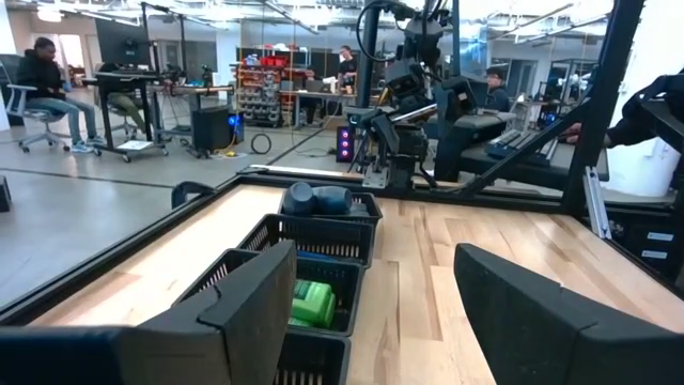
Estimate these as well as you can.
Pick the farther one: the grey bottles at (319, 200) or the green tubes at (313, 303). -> It would be the grey bottles.
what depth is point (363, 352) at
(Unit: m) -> The camera is 0.282 m from point (363, 352).
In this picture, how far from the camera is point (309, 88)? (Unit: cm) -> About 343.2 cm from the camera.
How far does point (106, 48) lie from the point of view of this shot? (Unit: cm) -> The depth is 274.5 cm.
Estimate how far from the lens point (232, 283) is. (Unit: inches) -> Somewhere near 2.9 in.
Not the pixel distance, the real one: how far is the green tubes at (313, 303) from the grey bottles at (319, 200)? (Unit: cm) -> Straight line: 21.7 cm.
